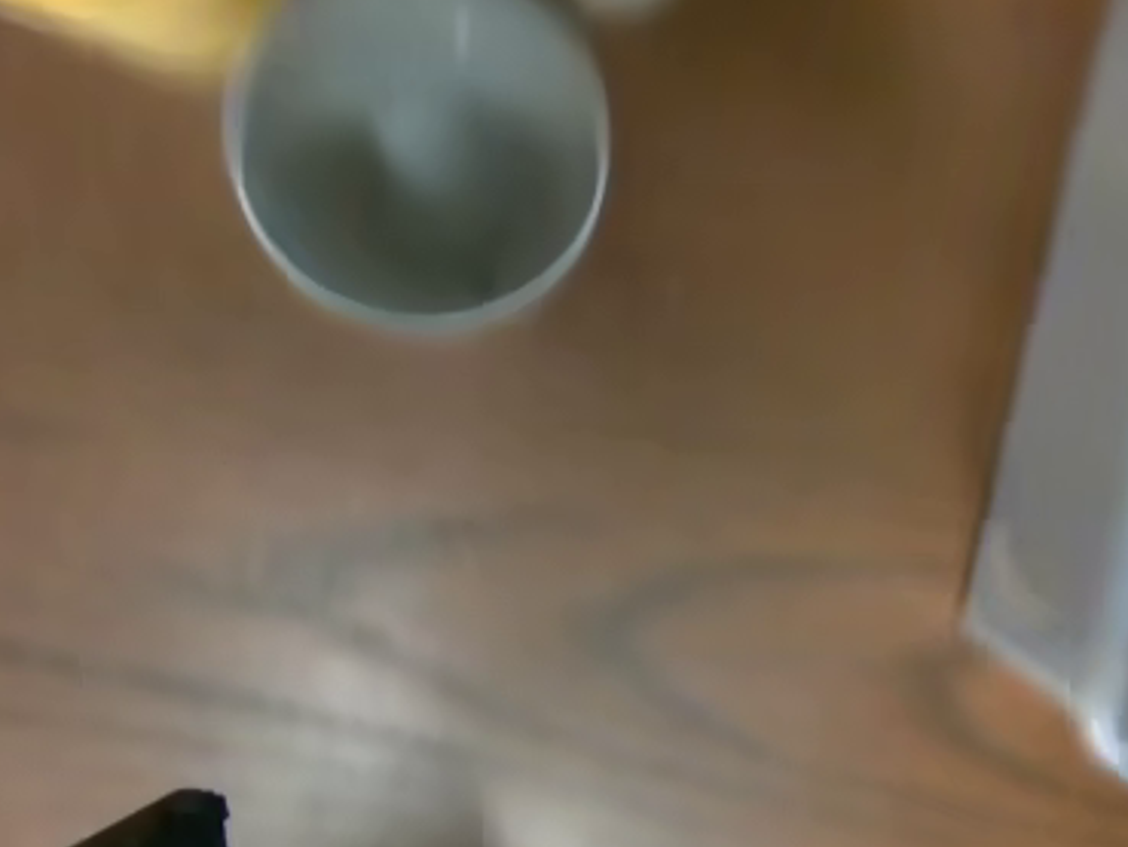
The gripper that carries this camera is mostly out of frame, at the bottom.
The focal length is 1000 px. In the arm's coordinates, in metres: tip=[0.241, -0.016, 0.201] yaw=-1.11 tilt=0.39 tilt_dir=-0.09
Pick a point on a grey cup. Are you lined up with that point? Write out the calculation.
Grey cup: at (414, 169)
Spot straight below the gripper: (538, 508)
Error right in the image ≈ -0.034 m
Error up in the image ≈ 0.098 m
Image right, in the arm's axes = (cos(yaw), sin(yaw)) = (cos(-1.11), sin(-1.11)) = (0.445, -0.896)
Image up, in the arm's axes = (-sin(yaw), cos(yaw)) = (0.896, 0.445)
Move = error right * image right + error up * image up = -0.034 * (0.445, -0.896) + 0.098 * (0.896, 0.445) = (0.073, 0.074) m
New position = tip + move = (0.241, -0.016) + (0.073, 0.074) = (0.314, 0.058) m
Length of the move = sqrt(0.073^2 + 0.074^2) = 0.104 m
Lined up (within 0.02 m)? 0.104 >= 0.02, so no
